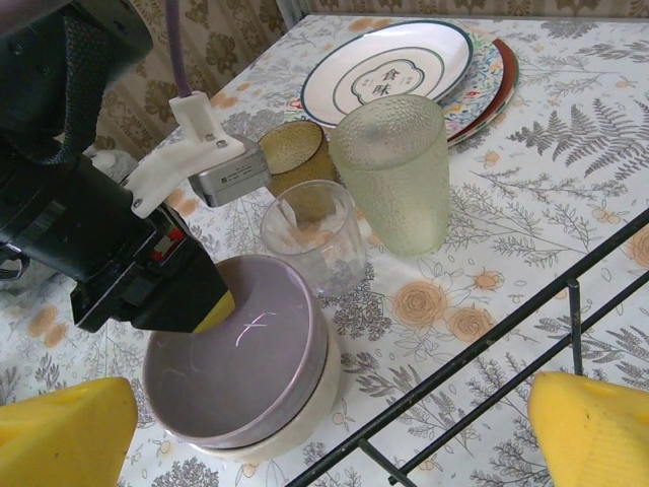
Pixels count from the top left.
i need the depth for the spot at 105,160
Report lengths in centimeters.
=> Roughly 47.3 centimeters
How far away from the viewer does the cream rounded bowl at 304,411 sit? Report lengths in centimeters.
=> Roughly 22.1 centimeters
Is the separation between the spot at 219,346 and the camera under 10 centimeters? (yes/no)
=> No
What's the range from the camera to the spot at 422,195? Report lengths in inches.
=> Roughly 10.6 inches
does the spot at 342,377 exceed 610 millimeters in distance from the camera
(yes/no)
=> No
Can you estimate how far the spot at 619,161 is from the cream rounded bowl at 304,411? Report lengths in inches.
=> Roughly 12.5 inches
